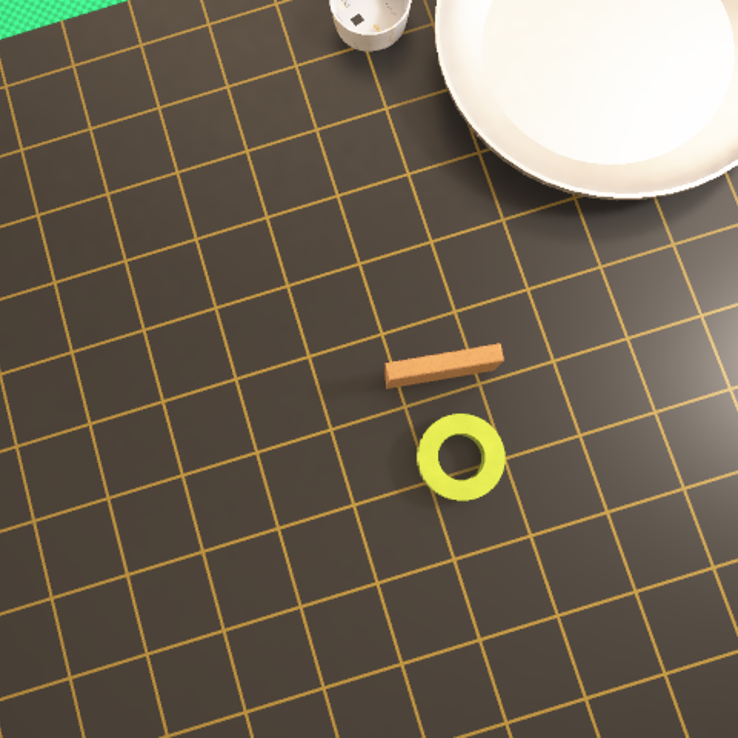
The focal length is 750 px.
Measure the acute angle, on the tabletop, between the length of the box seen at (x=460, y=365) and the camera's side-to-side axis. 10 deg
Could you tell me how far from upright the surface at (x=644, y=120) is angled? 90 deg
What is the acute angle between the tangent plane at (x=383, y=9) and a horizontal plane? 0 deg
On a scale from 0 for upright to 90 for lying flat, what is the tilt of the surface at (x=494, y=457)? 89 deg
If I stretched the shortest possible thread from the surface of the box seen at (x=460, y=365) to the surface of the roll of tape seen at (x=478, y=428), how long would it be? 27 millimetres
